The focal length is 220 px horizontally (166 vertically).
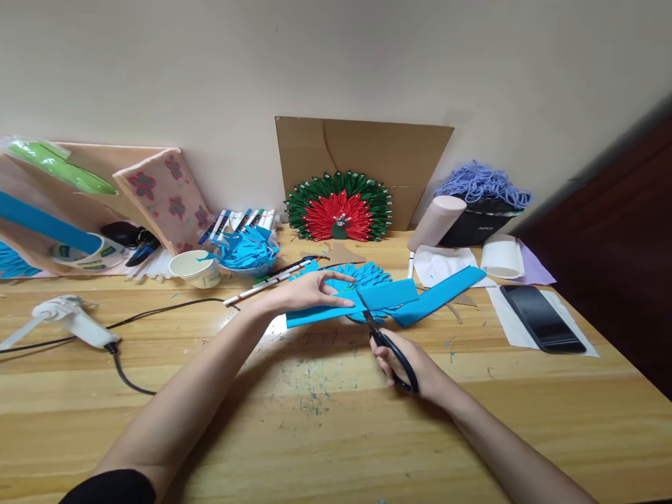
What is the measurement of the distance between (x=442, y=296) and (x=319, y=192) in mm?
373

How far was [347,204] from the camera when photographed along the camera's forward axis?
0.48 metres

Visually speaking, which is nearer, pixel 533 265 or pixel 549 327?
pixel 533 265

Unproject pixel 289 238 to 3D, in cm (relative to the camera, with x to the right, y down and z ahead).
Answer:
(-11.4, -4.5, 53.6)

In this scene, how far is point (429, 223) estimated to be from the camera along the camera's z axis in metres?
0.44

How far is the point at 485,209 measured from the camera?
44.3cm

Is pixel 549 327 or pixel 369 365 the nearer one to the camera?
pixel 369 365

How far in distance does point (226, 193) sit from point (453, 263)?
1.806 ft

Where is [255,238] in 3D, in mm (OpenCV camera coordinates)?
(-156, -36, 427)

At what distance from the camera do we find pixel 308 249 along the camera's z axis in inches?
19.99

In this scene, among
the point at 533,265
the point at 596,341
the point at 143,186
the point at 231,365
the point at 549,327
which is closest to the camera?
the point at 231,365

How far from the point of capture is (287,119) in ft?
1.17

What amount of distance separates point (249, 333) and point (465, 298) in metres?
0.39

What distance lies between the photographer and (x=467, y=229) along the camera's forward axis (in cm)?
54.5

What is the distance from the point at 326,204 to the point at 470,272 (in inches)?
14.44

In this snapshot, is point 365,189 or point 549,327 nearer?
point 365,189

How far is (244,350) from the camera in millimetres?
258

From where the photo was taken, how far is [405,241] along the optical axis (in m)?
0.55

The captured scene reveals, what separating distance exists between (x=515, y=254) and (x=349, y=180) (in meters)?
0.42

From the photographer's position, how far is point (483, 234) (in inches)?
21.63

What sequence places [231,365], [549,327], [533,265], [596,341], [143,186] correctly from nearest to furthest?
1. [231,365]
2. [143,186]
3. [596,341]
4. [533,265]
5. [549,327]

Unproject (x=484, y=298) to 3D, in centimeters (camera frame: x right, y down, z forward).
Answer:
(29.0, 12.0, 43.5)

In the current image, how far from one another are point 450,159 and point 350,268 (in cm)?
35.5
